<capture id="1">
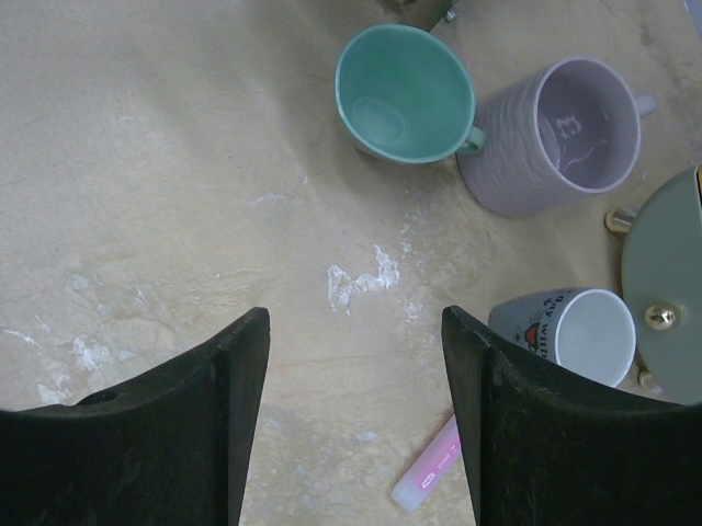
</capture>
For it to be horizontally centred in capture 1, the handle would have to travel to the left.
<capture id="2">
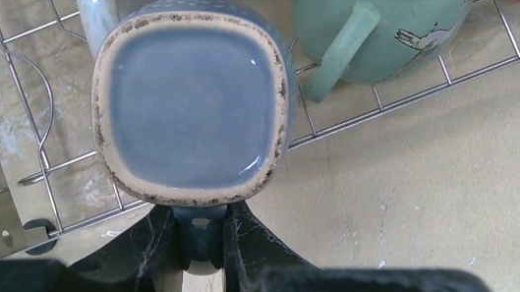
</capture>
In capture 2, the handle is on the right.
